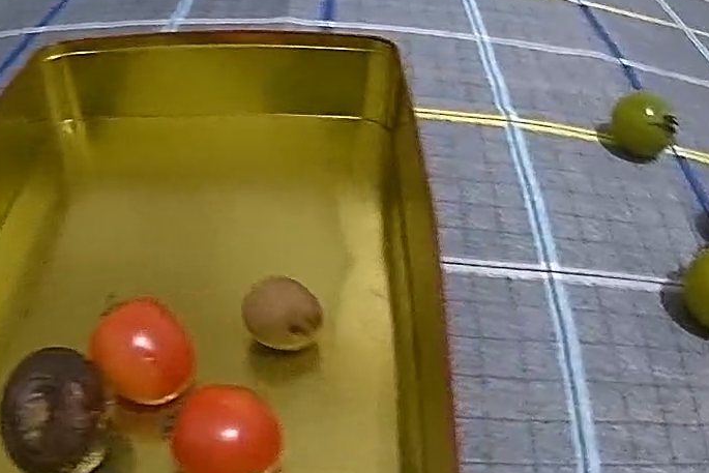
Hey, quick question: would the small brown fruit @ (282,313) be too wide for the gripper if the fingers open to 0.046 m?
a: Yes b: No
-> b
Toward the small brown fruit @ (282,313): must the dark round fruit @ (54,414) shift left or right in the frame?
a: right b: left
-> a
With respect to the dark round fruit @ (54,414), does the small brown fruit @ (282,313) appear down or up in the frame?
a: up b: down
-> a
